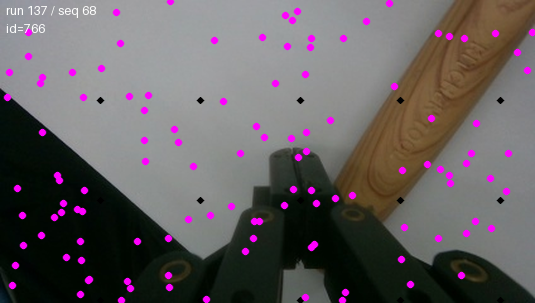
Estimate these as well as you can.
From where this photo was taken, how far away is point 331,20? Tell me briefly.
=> I'd say 12.7 cm.
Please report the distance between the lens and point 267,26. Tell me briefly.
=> 13.3 cm from the camera.
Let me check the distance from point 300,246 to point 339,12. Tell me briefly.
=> roughly 10.5 cm
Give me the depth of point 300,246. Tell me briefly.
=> Depth: 8.1 cm.
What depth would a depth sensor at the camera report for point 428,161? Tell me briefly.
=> 11.6 cm from the camera.
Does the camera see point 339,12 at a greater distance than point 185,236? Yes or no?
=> No.
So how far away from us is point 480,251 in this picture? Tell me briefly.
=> Roughly 12.4 cm.
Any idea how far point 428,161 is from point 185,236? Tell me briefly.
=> It's about 13.0 cm.
